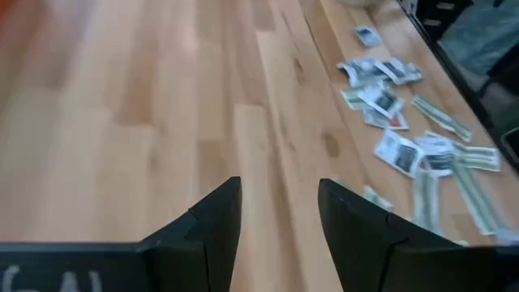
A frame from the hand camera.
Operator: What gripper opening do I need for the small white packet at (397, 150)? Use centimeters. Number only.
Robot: 5.2
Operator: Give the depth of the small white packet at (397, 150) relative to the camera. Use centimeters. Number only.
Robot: 31.4
